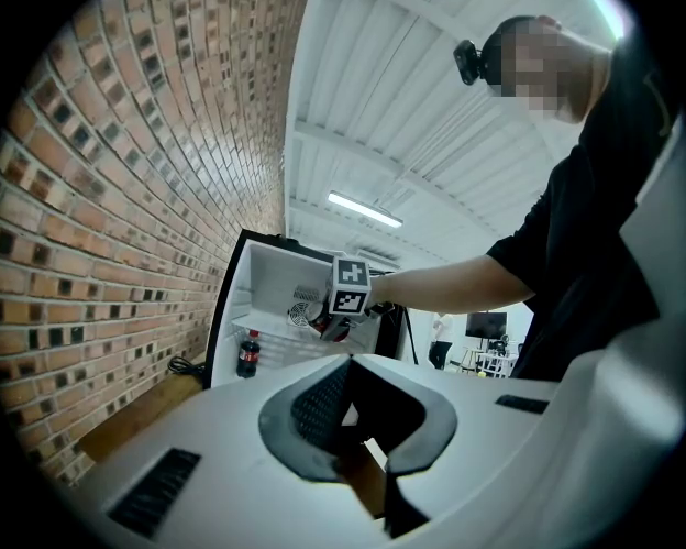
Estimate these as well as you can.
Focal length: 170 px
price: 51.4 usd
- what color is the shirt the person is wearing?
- the shirt is black.
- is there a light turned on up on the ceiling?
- yes, there's a lit strip light on the ceiling.
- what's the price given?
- 51.4 usd
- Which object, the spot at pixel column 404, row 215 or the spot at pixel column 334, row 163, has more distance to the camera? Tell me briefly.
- Probably the spot at pixel column 404, row 215.
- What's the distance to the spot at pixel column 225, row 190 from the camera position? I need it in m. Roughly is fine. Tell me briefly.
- 0.8 metres, roughly.
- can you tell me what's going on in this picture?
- a person in a dark top is reaching a hand-held device with black and white square markers into a small open fridge next to a brick wall, with a bottle of dark drink inside.
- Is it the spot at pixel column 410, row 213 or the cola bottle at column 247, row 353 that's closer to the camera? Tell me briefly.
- The cola bottle at column 247, row 353 is nearer the lens.
